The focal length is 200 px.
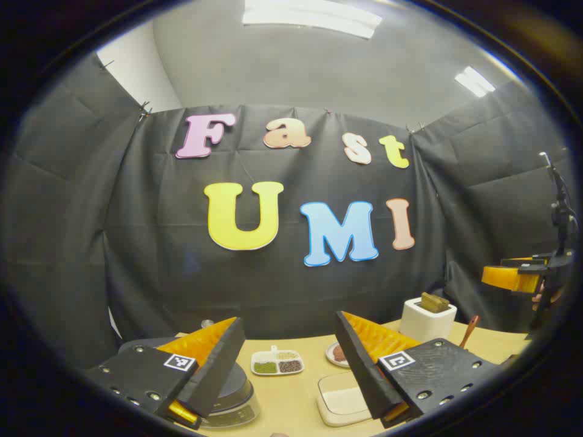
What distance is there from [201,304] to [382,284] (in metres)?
0.898

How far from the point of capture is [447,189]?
926 millimetres

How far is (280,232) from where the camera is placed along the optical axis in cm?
86.7

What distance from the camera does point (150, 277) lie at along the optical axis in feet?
2.154

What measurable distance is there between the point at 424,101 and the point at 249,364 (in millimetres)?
3261

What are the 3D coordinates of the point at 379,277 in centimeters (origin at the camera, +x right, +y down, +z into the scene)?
(46.3, 34.7, 90.5)

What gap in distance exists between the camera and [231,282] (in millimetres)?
763

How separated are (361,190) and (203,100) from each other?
2.408m

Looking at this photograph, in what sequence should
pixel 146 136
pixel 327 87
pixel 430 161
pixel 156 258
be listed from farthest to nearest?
pixel 327 87 → pixel 430 161 → pixel 146 136 → pixel 156 258

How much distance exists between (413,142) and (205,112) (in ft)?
4.636

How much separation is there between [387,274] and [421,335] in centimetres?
49.6

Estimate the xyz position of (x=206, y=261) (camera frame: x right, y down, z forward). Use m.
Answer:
(-0.364, 0.208, 0.760)

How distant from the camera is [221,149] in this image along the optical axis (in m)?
0.928

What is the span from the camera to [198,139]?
2.999 ft

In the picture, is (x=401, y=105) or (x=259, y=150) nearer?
(x=259, y=150)

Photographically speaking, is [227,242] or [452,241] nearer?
[227,242]

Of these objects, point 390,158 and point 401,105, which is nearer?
point 390,158

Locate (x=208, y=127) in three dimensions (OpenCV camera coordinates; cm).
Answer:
(-48.0, -60.7, 94.7)

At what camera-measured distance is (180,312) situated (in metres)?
0.664

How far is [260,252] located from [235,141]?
680mm

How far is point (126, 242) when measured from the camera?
0.650m

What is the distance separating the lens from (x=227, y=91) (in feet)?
5.959

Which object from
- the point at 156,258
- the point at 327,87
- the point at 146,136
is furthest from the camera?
the point at 327,87
